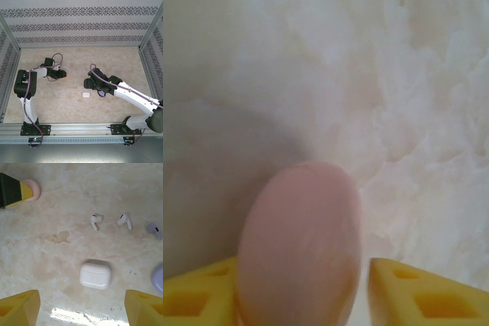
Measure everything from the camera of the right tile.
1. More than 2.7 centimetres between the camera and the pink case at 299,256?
yes
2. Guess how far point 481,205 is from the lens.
19.0 centimetres
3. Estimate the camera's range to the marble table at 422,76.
14.5 centimetres
